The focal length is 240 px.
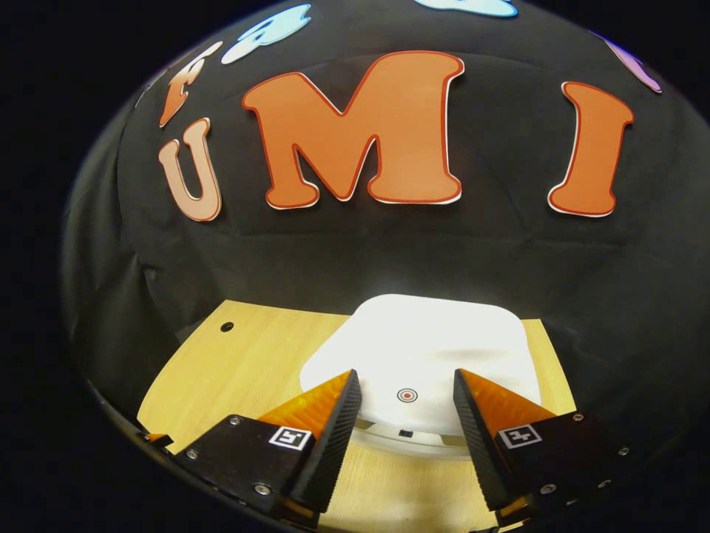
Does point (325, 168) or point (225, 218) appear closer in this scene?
point (325, 168)

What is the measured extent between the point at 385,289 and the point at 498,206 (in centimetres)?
30.9

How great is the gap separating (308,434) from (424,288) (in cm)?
45.2

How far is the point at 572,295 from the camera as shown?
37.4 centimetres

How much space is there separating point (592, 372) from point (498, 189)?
25.50 inches

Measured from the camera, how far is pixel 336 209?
0.40m

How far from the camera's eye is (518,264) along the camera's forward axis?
0.38 meters

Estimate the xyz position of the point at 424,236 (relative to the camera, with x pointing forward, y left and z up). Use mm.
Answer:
(394, -118, 59)

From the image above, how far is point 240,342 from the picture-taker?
0.62 metres

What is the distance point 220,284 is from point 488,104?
0.91 metres

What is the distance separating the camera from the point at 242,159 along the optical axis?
0.37 metres

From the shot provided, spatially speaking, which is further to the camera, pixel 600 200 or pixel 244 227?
pixel 244 227

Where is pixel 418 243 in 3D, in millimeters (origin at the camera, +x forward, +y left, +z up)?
(408, -110, 47)

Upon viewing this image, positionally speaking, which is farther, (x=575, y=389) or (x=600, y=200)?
(x=575, y=389)

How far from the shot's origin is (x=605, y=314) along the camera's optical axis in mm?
320

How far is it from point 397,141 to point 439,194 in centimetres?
11.0

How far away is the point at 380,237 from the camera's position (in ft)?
1.38

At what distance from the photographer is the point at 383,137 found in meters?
0.29

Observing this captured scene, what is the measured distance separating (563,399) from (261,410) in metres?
0.64

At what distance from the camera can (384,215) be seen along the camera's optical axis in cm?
38.6

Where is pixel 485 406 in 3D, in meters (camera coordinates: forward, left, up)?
(0.085, -0.060, -0.079)
